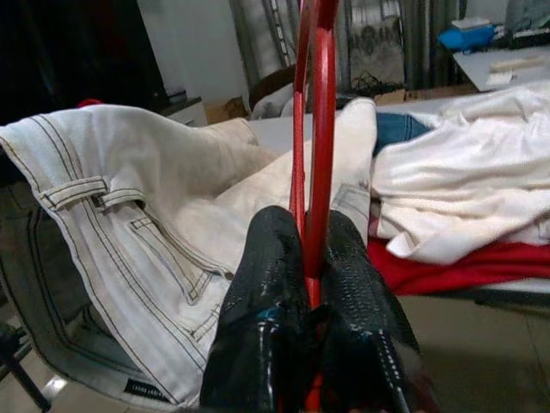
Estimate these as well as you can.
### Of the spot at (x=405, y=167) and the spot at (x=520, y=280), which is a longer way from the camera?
the spot at (x=405, y=167)

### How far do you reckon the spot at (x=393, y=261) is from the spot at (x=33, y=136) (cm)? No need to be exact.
29 cm

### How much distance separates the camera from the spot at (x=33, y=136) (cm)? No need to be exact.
24 cm

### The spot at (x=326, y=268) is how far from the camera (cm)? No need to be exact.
7 cm

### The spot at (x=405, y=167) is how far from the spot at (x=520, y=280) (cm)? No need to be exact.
15 cm

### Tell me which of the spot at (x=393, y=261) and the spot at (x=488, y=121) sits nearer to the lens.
the spot at (x=393, y=261)

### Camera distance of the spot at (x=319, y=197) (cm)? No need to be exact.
7 cm

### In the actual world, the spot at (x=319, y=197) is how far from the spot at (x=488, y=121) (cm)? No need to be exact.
41 cm

